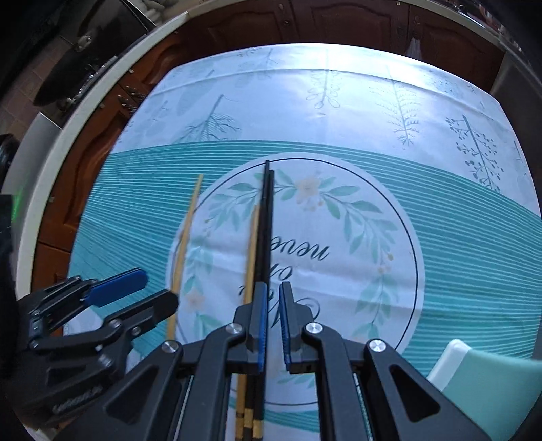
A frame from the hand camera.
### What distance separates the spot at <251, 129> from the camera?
7 inches

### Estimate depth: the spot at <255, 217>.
6 inches

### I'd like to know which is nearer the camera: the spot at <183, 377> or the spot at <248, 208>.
the spot at <183, 377>

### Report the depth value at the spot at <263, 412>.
5 inches

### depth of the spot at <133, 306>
4 inches

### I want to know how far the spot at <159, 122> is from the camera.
10 inches

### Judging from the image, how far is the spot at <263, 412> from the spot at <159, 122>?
14 inches

